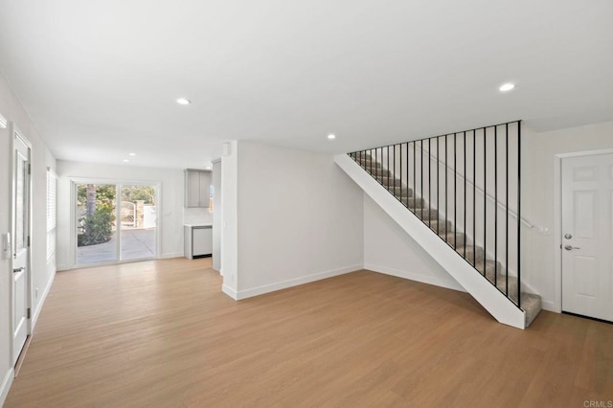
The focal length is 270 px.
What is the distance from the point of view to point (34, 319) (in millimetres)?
3396

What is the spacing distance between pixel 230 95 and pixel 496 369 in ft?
11.3

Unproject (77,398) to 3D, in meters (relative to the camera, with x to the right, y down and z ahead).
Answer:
(-1.74, 1.48, 2.09)

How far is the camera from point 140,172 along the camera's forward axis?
7129 mm

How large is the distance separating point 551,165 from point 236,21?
4339mm

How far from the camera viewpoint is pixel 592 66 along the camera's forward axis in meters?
2.01

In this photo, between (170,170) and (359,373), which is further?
(170,170)

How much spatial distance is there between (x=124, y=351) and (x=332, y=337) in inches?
84.4

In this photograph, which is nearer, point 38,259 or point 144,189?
point 38,259

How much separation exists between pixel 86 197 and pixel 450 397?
310 inches

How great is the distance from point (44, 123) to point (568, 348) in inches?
253

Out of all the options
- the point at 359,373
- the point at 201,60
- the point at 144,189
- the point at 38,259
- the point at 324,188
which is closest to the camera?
the point at 201,60

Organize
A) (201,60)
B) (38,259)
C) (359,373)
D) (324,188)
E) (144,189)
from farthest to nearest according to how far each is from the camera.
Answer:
(144,189)
(324,188)
(38,259)
(359,373)
(201,60)

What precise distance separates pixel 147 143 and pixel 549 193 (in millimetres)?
6063

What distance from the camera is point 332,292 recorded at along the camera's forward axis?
180 inches

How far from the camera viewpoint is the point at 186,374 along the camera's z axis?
7.88 feet

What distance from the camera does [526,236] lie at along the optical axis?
3924 mm

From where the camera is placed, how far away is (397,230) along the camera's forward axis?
5.56 m

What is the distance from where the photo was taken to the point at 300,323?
342 centimetres

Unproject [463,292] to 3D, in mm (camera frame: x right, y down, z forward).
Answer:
(2593, 1467, 4547)

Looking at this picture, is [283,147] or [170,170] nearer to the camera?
[283,147]

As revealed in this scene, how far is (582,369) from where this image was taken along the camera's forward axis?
7.98 feet

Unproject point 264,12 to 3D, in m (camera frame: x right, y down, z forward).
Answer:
(-0.22, -1.01, 1.45)
